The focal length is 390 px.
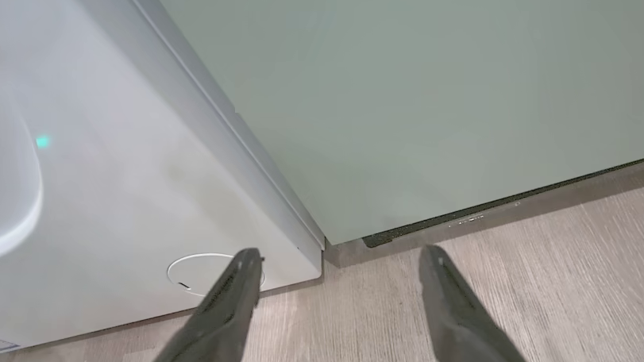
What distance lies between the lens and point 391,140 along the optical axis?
310 millimetres

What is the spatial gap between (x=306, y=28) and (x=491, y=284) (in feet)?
1.100

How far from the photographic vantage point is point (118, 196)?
337 mm

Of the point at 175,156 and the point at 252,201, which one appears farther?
the point at 252,201

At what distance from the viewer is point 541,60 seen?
0.864ft

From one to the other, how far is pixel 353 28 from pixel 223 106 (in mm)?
107

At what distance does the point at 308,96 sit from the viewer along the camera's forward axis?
275 mm

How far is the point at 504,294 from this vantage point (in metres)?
0.403

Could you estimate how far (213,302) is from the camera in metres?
0.084

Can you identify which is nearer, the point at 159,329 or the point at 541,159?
the point at 541,159

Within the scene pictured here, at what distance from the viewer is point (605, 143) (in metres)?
0.330

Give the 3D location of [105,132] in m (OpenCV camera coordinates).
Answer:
(-0.154, -0.034, 0.282)

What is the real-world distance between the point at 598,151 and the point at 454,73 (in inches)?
7.04

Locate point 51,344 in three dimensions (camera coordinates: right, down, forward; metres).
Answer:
(-0.435, 0.264, 0.619)

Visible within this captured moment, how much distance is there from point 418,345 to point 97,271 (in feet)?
1.185

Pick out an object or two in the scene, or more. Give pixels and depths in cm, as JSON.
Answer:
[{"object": "washing machine", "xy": [107, 147], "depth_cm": 29.3}, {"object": "cabinet", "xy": [464, 67], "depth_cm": 26.4}]

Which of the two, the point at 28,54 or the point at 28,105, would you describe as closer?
the point at 28,54

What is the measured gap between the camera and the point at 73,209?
34.8 cm
